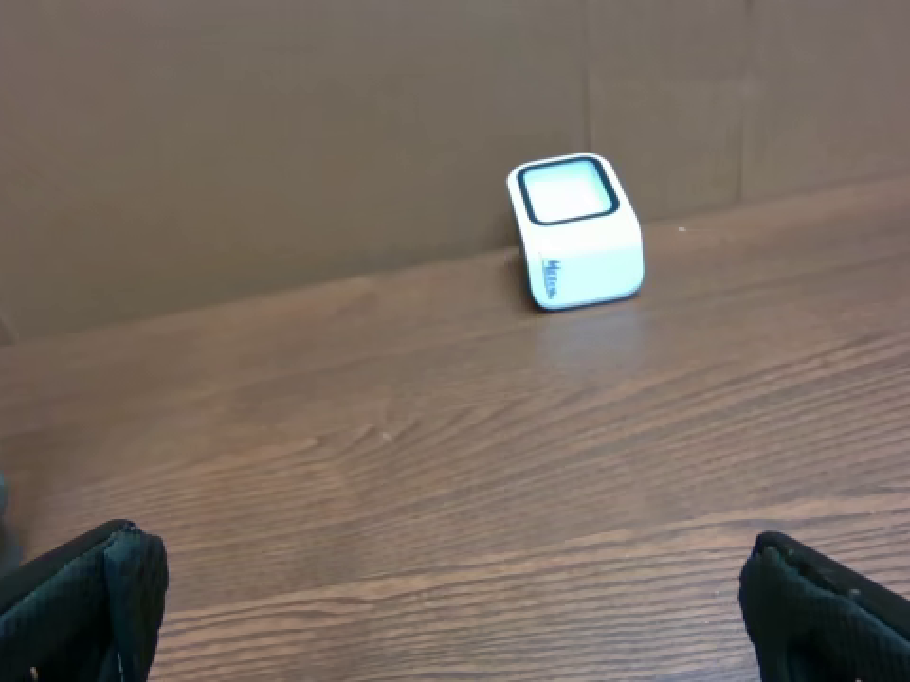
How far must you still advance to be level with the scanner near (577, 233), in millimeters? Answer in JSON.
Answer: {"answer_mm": 390}
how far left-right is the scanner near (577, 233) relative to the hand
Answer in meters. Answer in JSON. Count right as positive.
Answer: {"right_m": 0.100}
